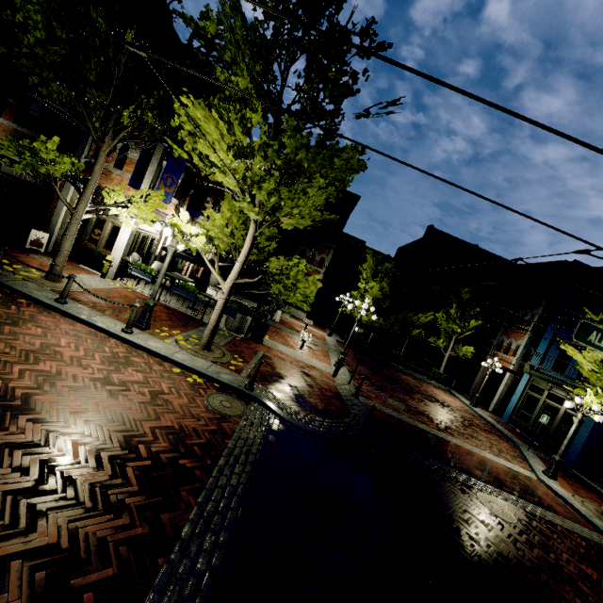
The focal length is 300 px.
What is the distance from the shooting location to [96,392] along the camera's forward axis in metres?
5.53

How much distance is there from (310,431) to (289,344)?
7979 mm

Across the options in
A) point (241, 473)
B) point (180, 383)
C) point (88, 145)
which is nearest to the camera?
point (241, 473)

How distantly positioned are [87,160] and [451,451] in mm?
18136

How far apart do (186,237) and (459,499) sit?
1005cm

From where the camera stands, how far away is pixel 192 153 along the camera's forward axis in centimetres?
835

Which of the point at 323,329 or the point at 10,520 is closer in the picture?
the point at 10,520

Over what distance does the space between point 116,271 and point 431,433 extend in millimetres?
14244

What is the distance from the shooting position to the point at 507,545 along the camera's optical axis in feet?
21.1

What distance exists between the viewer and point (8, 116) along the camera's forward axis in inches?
496

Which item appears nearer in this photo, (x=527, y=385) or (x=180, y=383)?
(x=180, y=383)

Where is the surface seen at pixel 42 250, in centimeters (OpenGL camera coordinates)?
(-1059, 210, -1234)

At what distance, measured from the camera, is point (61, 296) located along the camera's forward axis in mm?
8211

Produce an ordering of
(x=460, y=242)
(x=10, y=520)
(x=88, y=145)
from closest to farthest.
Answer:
(x=10, y=520)
(x=88, y=145)
(x=460, y=242)

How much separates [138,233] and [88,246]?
2.06 metres

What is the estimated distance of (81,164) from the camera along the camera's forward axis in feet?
34.7

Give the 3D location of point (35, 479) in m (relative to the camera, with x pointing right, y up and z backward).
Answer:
(-3.14, -2.09, -3.55)

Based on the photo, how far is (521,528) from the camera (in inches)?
292

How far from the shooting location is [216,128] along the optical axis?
22.1 feet

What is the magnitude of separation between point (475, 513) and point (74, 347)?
10014 mm

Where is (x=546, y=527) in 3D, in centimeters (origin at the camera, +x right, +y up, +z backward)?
(655, -602, -805)

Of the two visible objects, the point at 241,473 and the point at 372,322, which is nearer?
the point at 241,473

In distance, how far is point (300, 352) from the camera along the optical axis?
47.4 ft
